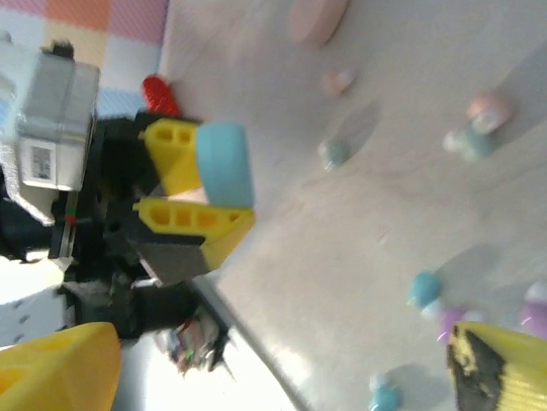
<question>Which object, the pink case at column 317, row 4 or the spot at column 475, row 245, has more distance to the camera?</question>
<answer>The pink case at column 317, row 4</answer>
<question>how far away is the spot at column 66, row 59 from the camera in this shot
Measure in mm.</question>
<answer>164 millimetres</answer>
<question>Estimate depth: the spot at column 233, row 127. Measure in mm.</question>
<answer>202 millimetres</answer>
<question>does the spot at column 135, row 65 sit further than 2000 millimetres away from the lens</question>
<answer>Nope</answer>
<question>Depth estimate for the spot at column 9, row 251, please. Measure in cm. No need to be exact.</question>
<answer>22 centimetres</answer>
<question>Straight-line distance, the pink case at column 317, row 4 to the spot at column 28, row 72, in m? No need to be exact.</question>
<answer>0.21 metres</answer>
